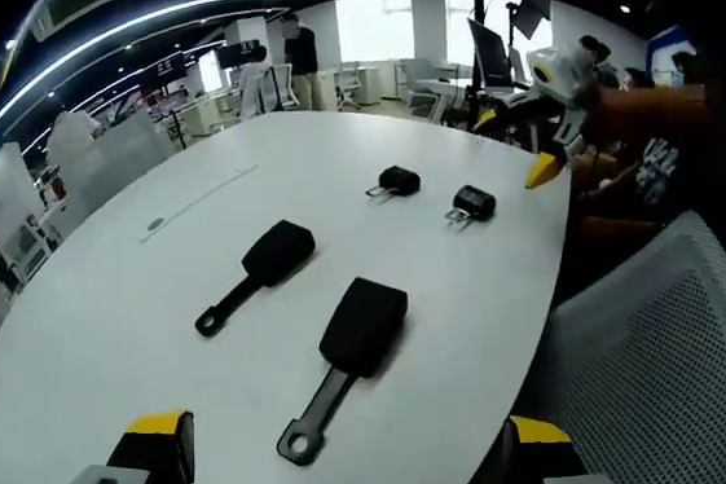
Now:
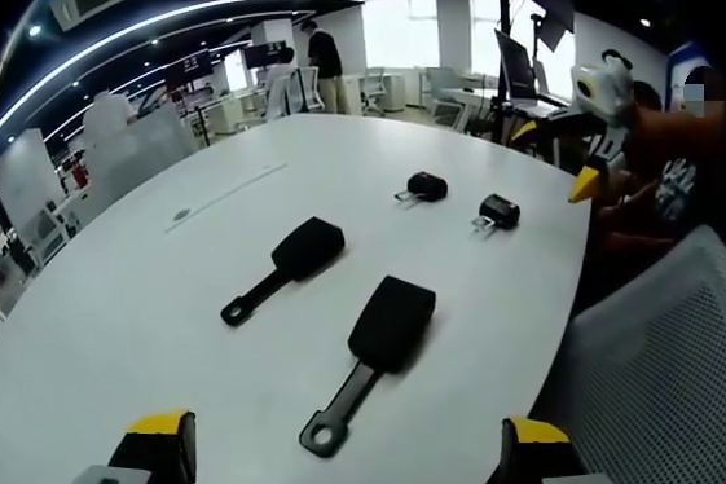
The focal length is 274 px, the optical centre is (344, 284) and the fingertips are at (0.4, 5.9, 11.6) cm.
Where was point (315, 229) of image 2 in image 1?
[284, 233]
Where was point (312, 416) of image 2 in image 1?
[288, 424]
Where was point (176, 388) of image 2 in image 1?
[156, 397]
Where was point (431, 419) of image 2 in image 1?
[409, 423]
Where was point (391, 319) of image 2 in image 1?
[362, 322]
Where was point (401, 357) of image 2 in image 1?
[375, 360]
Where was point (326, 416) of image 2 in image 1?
[302, 424]
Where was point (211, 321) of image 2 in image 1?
[186, 332]
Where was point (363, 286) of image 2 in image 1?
[333, 289]
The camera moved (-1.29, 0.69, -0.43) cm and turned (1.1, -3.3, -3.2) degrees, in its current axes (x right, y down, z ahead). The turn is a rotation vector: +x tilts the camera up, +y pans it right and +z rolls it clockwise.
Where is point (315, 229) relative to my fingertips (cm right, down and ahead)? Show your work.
Match in image 1: (284, 233)
Lens distortion: small
Corrected for the turn = (284, 233) rotated by (-1.1, 3.3, 3.2) degrees = (303, 236)
Disparity in x = 303 - 315 = -12 px
Pixels from centre = 303 - 344 = -41 px
Depth = (focal length * move right - pixels from centre * move ahead) / disparity = (274 * (-1.29) - (-41) * (-0.43)) / (-12) = (-353.46 - 17.63) / (-12) = -371.09 / (-12) = 30.9 cm
Right of the camera: about -3.4 cm
Down from the camera: about -6.3 cm
Offset = (right, down, depth) - fingertips = (-3.4, -6.3, 30.9) - (0.4, 5.9, 11.6) = (-3.8, -12.2, 19.3) cm
Would the fingertips close on that exact spot? no
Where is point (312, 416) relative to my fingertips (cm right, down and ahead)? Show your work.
Match in image 1: (288, 424)
Lens distortion: too large to triangulate
Depth by eye: about 19.1 cm
Right of the camera: about -2.5 cm
Down from the camera: about 10.0 cm
Offset = (right, down, depth) - fingertips = (-2.5, 10.0, 19.1) - (0.4, 5.9, 11.6) = (-2.9, 4.1, 7.5) cm
Would the fingertips close on that exact spot? no
